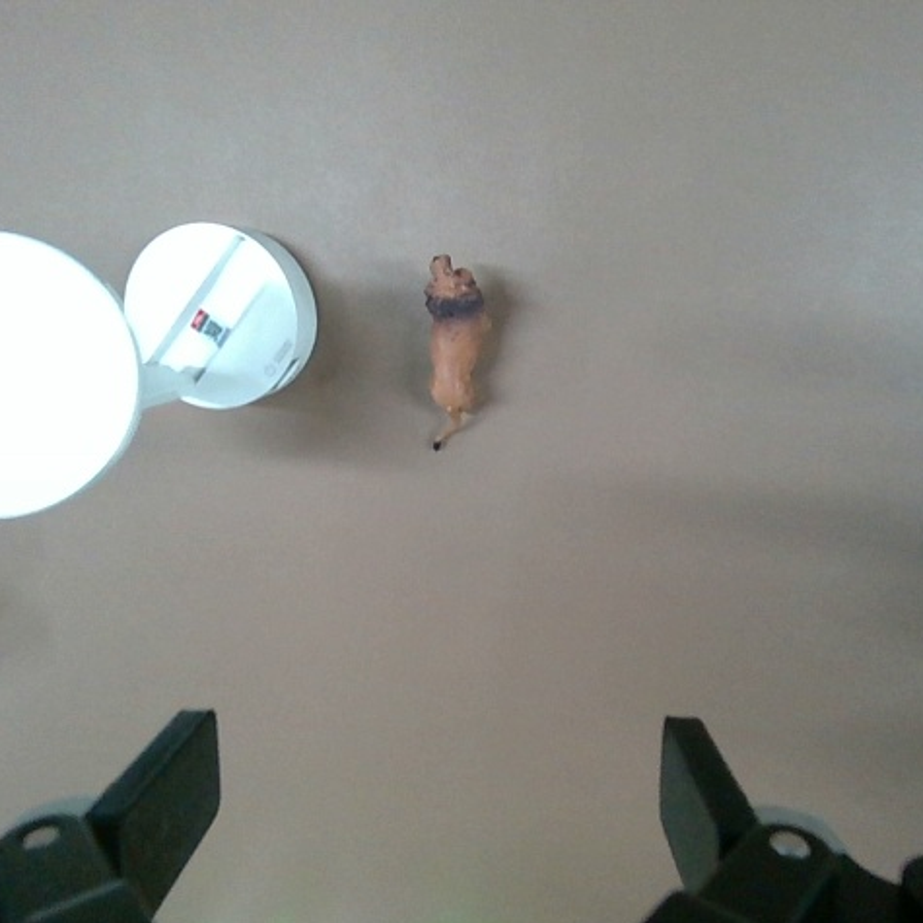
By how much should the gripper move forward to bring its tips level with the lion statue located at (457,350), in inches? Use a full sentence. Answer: Along the tool axis, the lion statue located at (457,350) sits beyond the tool tip by 11.7 inches.
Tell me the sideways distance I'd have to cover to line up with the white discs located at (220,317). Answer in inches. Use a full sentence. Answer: Lining my fingers up with the white discs located at (220,317) takes a sideways move of 6.4 inches to the left.
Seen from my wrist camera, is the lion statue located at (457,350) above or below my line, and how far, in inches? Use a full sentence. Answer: In the wrist view, the vertical jog that puts the tool tip in line with the lion statue located at (457,350) is 4.4 inches up.
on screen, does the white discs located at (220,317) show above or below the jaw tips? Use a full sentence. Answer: The white discs located at (220,317) appears above the jaw tips in the image.
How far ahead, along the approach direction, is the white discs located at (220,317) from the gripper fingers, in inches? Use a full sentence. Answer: The forward distance from the fingertips along the approach axis to the white discs located at (220,317) is 13.0 inches.
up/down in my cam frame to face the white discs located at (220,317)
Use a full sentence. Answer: Going by the hand-eye camera, the hand must shift toward the white discs located at (220,317) up.
